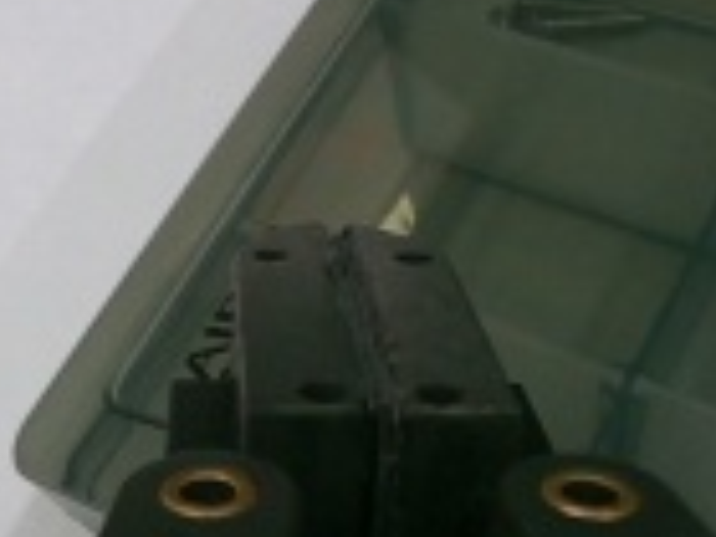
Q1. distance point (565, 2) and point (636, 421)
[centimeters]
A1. Estimated: 11.2 centimeters.

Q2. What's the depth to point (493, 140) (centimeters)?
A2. I'd say 20.9 centimeters.

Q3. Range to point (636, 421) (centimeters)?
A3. About 15.3 centimeters.

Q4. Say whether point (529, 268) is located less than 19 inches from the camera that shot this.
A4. yep

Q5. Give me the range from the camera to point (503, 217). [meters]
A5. About 0.217 meters.

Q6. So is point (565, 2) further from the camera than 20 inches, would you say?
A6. nope

